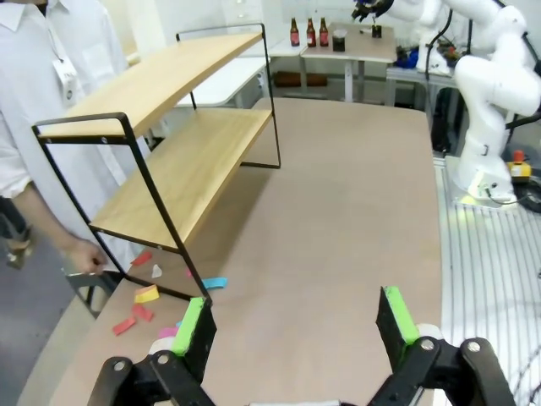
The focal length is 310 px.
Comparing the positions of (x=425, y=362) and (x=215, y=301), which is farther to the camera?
(x=215, y=301)

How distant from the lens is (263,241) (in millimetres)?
605

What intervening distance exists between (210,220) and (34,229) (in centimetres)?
235.0

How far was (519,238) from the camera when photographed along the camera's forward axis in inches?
26.35

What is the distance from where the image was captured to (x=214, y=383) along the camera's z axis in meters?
0.41

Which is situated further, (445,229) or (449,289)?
(445,229)

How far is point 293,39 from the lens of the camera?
1884 mm

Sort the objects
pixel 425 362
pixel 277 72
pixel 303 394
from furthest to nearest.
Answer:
pixel 277 72, pixel 303 394, pixel 425 362

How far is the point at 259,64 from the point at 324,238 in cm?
115.9

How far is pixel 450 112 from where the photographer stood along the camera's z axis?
2.07 metres

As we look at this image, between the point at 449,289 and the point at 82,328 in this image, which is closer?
the point at 449,289

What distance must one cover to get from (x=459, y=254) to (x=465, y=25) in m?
2.25

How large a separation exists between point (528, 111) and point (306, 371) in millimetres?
755

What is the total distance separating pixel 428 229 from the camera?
1.880 ft

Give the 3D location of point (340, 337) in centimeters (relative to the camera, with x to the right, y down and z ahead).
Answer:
(10.3, 20.0, 44.4)

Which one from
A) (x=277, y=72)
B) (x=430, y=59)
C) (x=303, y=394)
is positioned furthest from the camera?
(x=277, y=72)

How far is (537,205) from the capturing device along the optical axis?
0.72m

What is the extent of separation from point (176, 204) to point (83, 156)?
1.135 ft

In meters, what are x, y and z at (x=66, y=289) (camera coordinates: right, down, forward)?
(-1.308, 0.510, 1.576)

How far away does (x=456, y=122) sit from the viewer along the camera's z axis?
2.06 meters

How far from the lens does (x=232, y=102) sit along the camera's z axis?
4.732 ft

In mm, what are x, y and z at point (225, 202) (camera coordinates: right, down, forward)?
(-113, -14, 703)

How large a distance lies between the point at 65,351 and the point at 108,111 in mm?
1567
